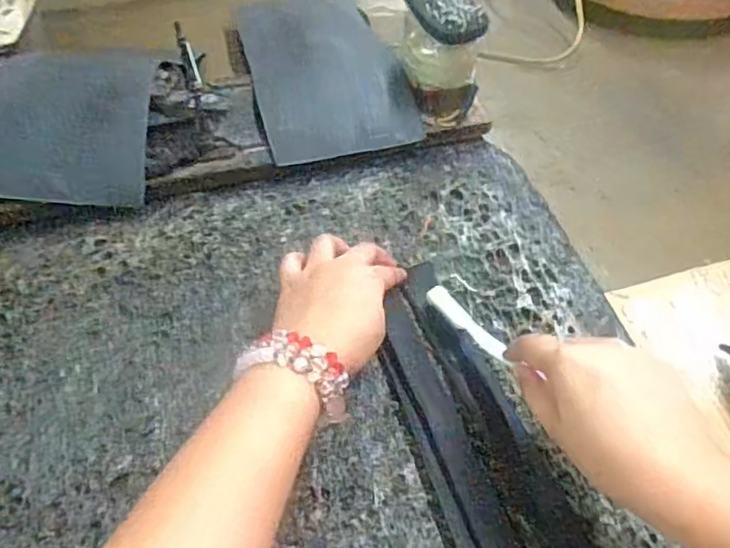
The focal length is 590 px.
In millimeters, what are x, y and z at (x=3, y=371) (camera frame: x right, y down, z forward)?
(-256, 69, 422)

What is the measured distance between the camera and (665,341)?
449 mm

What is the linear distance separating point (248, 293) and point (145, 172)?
0.150 meters

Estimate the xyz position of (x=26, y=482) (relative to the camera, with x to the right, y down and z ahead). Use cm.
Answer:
(-21.4, 13.2, 37.4)

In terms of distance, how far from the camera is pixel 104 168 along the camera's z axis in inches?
20.15

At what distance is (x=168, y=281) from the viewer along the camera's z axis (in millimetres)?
472

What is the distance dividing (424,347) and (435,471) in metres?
0.093

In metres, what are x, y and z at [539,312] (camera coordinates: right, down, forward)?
(0.133, 0.029, 0.449)

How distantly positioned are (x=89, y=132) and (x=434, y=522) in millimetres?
420

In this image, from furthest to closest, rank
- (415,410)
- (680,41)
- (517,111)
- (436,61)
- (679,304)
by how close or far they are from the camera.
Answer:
(680,41) > (517,111) > (436,61) > (679,304) > (415,410)

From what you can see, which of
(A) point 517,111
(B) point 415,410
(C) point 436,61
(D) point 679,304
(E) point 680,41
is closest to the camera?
(B) point 415,410

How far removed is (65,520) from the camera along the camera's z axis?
1.181 ft

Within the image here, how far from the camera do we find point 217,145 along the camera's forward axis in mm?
534

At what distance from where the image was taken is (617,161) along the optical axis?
59.2 centimetres

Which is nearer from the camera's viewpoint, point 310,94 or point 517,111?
point 310,94

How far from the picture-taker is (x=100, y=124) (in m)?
0.513

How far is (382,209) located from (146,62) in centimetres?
24.4

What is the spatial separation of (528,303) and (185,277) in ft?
0.888

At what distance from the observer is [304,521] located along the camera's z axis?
0.360m

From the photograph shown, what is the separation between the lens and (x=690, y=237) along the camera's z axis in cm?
52.6

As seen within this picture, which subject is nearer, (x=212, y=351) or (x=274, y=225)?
(x=212, y=351)

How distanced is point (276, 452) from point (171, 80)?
36.9cm
